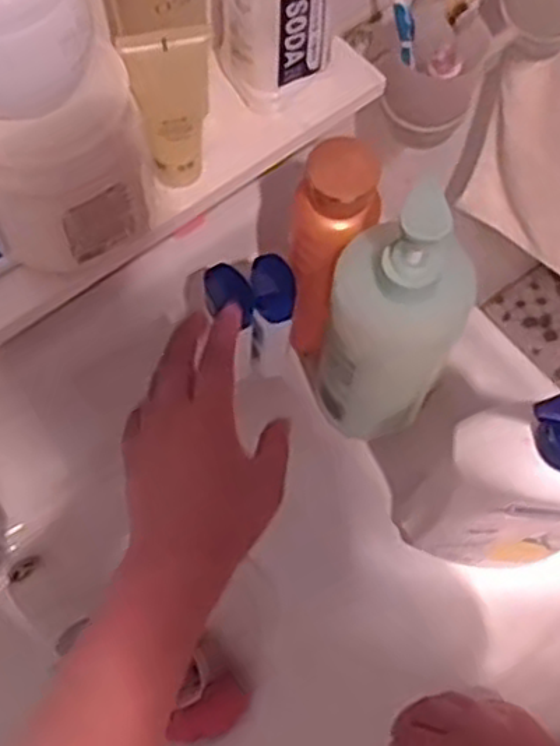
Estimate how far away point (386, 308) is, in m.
0.568
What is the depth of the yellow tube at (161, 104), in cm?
47.5
